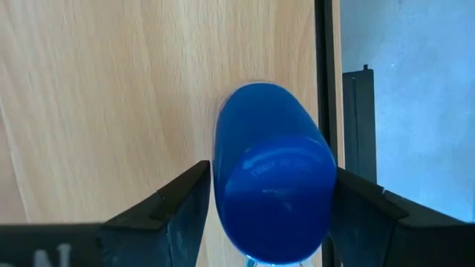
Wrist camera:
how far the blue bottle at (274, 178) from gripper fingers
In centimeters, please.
Roughly 3.5 cm.
